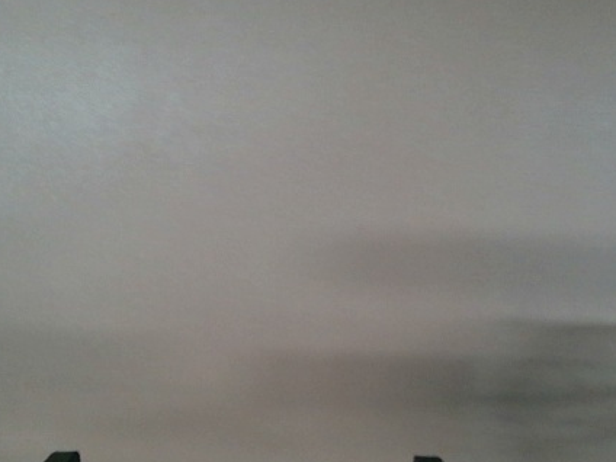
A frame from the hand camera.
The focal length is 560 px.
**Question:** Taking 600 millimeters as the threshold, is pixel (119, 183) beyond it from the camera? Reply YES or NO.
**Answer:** NO

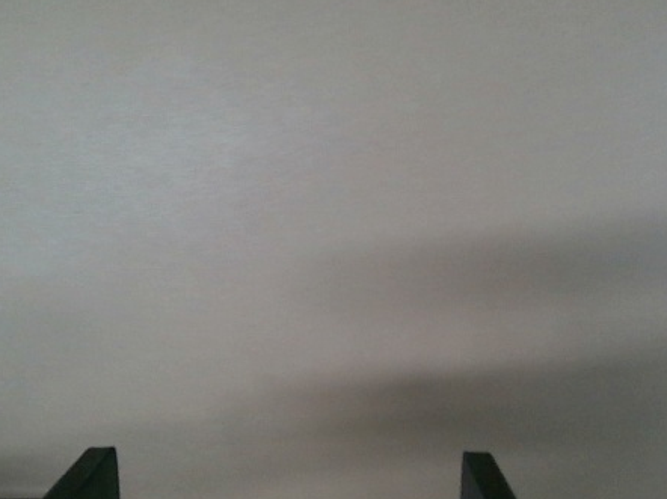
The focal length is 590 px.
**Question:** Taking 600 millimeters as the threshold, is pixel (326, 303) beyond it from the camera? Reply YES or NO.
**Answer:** NO

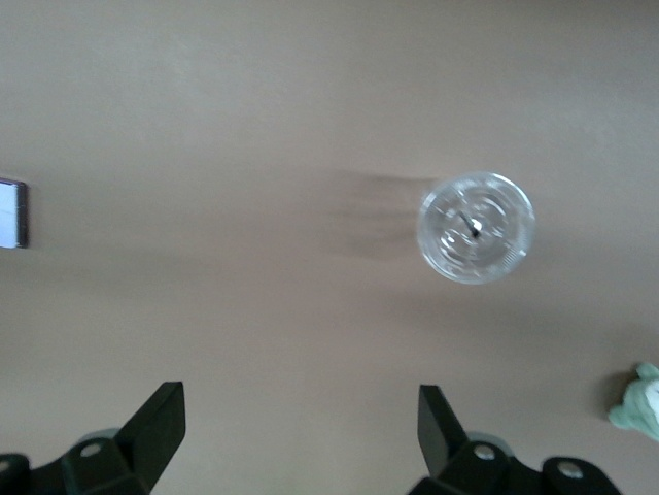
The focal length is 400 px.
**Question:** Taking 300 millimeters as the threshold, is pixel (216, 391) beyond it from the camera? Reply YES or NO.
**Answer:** YES

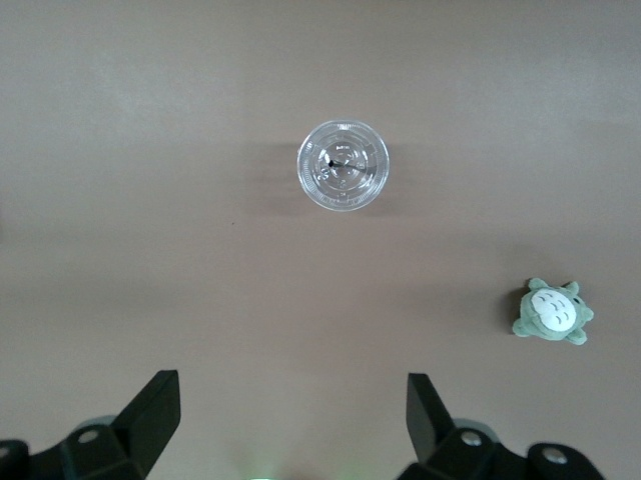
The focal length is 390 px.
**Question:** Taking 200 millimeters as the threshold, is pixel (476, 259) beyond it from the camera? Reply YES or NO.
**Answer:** YES

